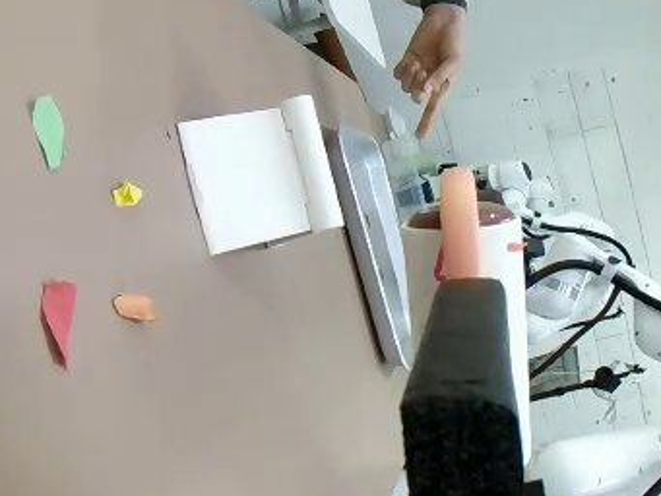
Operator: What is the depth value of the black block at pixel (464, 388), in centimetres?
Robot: Maybe 10.2 cm.
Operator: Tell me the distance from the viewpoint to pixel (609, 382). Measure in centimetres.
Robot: 261.6 cm or so.
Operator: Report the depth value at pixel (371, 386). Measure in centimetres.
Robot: 86.5 cm.
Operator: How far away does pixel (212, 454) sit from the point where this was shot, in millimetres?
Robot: 437 mm.
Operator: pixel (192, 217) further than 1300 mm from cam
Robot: no
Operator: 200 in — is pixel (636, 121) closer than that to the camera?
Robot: yes
